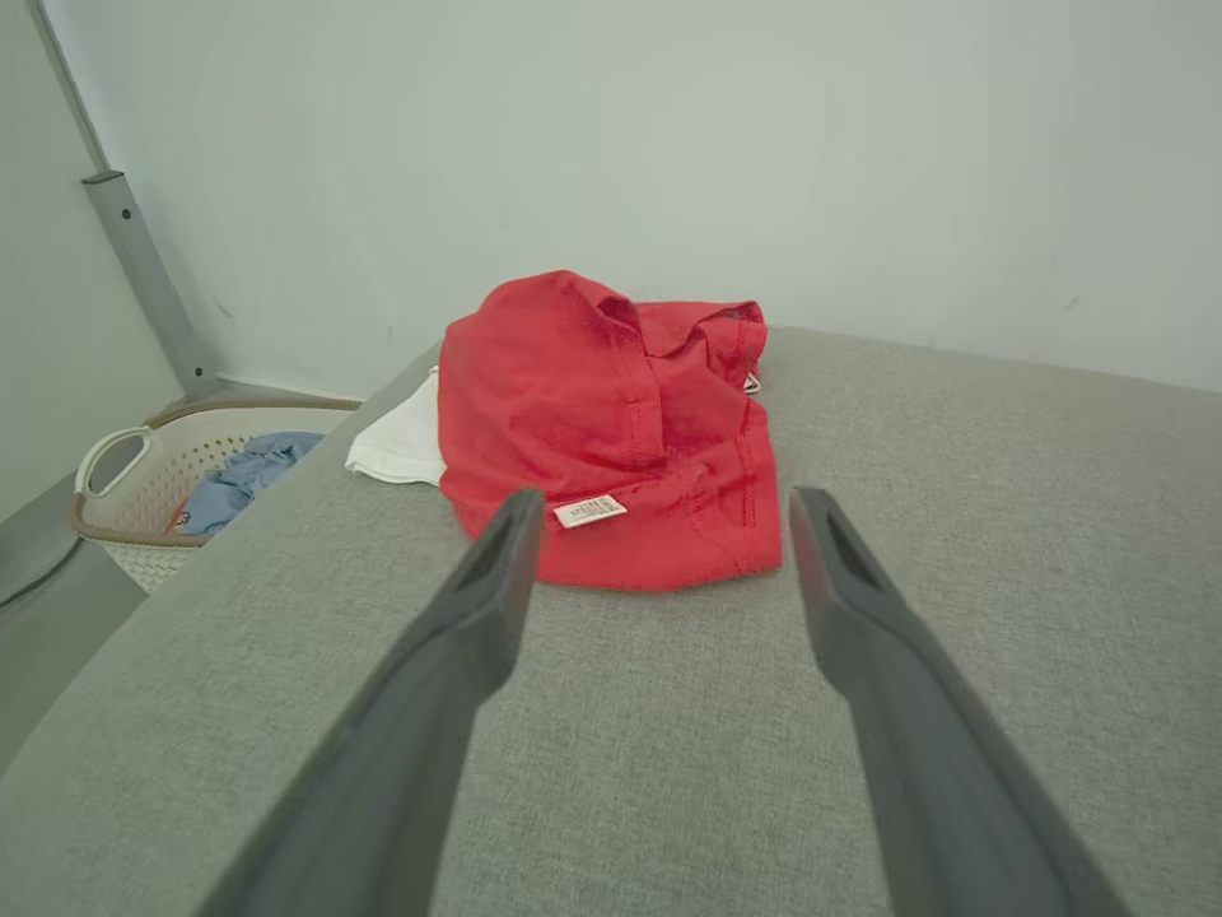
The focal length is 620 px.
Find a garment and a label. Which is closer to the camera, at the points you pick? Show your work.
Garment: at (611, 433), depth ≈ 31.4 cm
Label: at (591, 512), depth ≈ 27.5 cm
Comparison: 27.5 < 31.4
Answer: label
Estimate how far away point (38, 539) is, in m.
0.745
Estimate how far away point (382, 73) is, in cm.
62.7
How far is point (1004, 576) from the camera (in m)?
0.273
